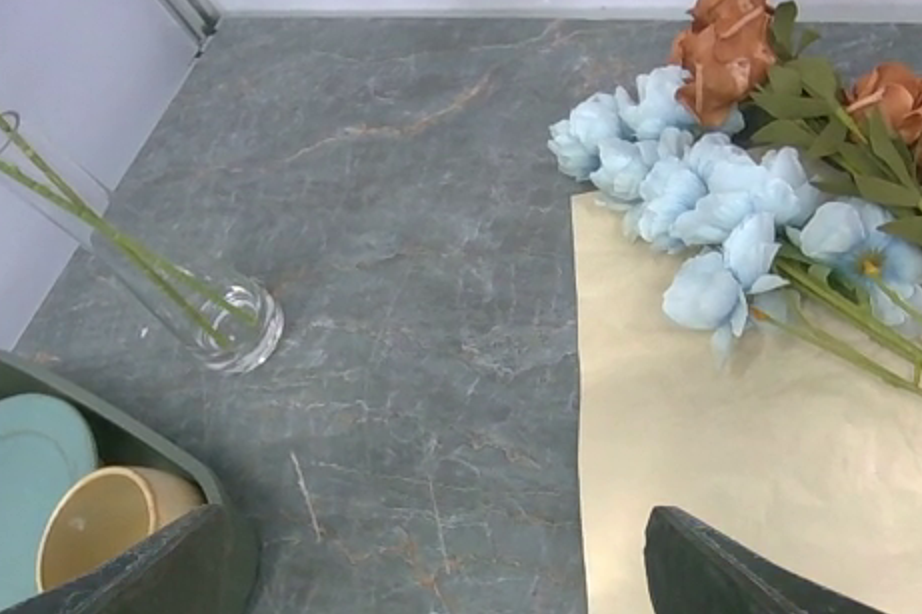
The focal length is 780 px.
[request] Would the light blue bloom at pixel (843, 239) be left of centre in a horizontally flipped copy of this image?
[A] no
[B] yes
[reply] B
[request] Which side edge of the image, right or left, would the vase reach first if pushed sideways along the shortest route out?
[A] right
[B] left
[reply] B
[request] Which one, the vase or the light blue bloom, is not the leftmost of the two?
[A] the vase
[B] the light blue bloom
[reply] B
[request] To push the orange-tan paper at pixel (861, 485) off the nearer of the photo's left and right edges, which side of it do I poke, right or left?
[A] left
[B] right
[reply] A
